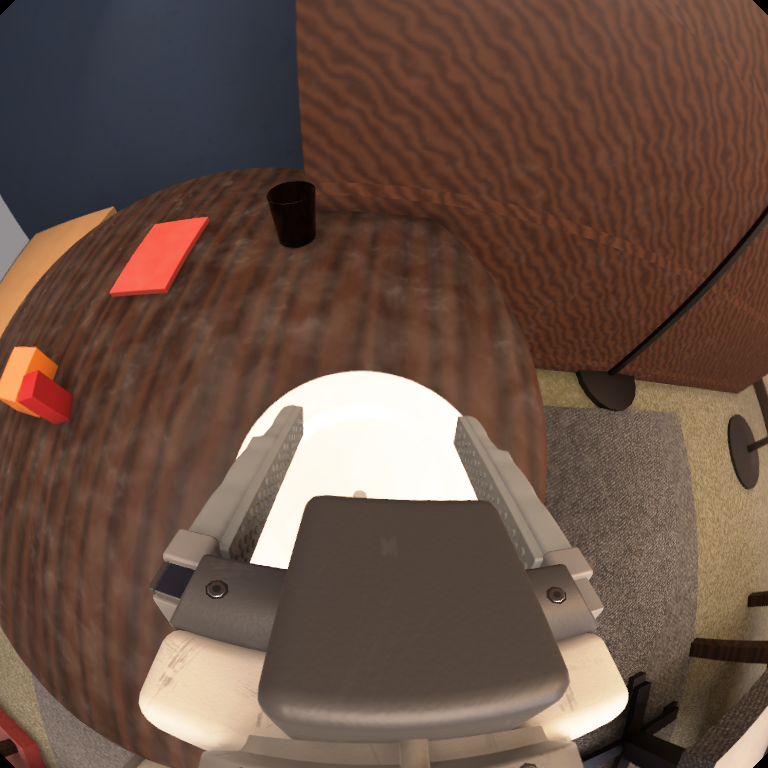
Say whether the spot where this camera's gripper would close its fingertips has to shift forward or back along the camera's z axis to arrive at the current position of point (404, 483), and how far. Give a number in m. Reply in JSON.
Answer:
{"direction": "forward", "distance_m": 0.132}

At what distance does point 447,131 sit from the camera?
13.89 inches

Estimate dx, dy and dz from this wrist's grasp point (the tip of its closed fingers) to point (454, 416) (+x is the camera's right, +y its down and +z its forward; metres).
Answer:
(0.075, 0.012, 0.160)

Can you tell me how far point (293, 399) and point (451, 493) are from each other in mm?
185

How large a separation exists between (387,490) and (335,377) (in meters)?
0.129

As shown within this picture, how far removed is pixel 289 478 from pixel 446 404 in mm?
177

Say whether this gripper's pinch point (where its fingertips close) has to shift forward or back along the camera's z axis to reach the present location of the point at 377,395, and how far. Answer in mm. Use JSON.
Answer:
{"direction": "forward", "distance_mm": 165}

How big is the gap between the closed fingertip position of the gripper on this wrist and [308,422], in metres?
0.166

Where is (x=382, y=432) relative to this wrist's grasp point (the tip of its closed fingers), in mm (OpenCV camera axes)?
(1, 27, 154)

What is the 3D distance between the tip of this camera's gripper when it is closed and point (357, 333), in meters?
0.229

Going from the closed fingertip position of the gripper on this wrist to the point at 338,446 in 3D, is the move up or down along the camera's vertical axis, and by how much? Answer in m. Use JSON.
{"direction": "down", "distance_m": 0.040}

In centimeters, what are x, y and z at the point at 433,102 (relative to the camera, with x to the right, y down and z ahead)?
(6.7, -38.1, 31.3)

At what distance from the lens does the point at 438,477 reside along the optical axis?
11.96 inches

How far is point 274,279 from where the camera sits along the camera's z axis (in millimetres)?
412

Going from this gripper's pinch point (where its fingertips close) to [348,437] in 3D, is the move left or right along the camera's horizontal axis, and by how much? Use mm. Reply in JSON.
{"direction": "left", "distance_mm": 33}

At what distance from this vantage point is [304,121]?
342 mm

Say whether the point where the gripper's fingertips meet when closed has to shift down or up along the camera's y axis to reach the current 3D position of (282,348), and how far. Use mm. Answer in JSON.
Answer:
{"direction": "up", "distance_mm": 64}

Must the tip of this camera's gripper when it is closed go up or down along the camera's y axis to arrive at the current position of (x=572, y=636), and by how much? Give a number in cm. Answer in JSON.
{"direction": "down", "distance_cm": 2.5}

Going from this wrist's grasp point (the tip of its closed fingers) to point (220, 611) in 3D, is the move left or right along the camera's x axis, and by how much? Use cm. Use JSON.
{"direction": "left", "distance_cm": 2.7}

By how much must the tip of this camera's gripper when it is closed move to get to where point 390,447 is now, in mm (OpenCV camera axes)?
(8, 41, 148)
